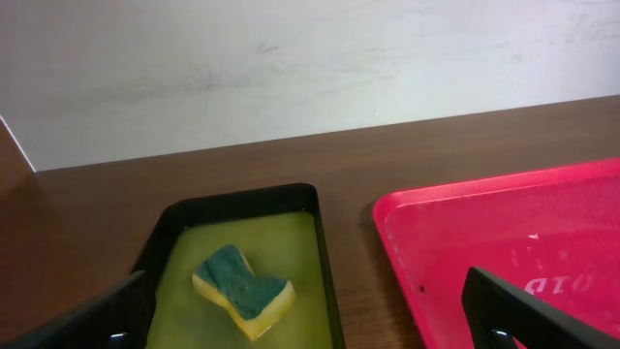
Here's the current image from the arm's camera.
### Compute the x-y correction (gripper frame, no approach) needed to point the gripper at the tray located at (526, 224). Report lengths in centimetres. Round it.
24 centimetres to the right and 12 centimetres down

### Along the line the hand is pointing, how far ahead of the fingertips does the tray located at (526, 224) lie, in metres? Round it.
0.21 metres

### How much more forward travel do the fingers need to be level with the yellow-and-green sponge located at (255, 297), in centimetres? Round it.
12 centimetres

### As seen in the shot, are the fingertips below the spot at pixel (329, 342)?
no

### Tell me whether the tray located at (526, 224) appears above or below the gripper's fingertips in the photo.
above

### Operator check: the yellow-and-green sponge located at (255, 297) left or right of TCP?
left

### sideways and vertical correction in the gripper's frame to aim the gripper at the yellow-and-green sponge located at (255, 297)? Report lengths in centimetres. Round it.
5 centimetres to the left and 14 centimetres down

